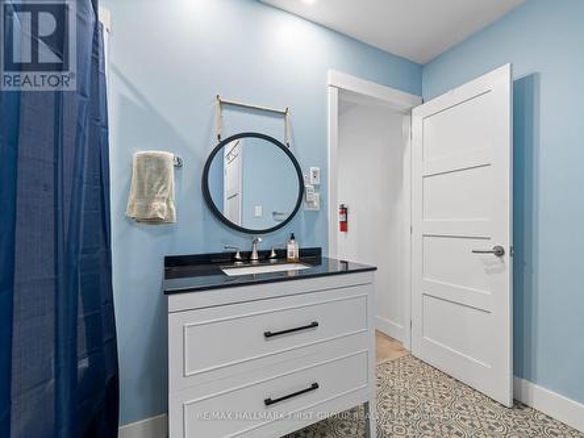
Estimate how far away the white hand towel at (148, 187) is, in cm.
141.9
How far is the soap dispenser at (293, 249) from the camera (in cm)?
186.9
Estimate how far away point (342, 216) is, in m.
3.574
